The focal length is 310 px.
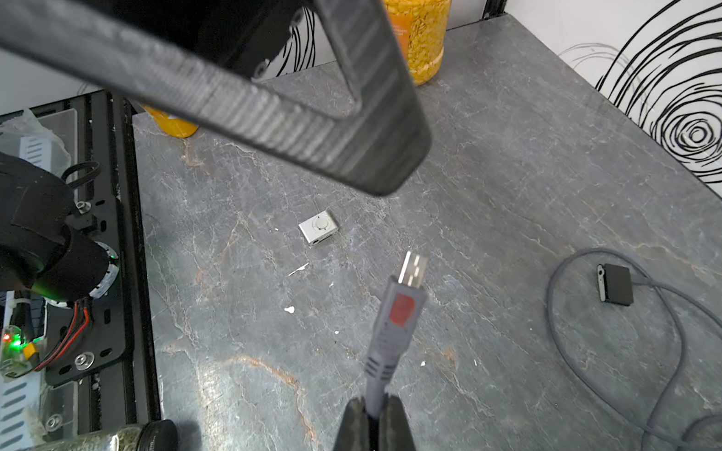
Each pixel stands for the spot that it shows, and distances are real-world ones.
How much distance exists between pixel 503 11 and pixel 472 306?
2.122ft

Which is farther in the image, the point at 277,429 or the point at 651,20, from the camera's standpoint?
the point at 651,20

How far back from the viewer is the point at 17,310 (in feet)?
1.034

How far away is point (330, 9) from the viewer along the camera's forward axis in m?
0.052

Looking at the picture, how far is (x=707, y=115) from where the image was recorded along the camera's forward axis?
41.9 cm

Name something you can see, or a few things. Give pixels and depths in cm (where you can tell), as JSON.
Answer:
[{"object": "round dial", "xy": [320, 224], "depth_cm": 37.2}, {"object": "grey charging cable", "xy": [378, 369]}]

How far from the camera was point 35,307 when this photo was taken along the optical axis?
32.0cm

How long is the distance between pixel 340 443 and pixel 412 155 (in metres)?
0.065

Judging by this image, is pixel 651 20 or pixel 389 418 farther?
pixel 651 20

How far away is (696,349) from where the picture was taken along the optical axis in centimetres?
30.3

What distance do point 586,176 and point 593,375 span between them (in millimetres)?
251

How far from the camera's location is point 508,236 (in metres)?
0.372

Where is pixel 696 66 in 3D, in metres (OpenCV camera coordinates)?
(0.468, -0.205, 0.418)

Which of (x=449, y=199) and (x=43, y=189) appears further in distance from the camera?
(x=449, y=199)

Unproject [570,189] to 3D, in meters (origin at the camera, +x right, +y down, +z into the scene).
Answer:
(0.283, -0.045, 0.407)

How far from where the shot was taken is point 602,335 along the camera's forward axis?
31.2 cm

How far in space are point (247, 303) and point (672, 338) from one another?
45.5 cm

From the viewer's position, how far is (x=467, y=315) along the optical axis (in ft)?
1.068
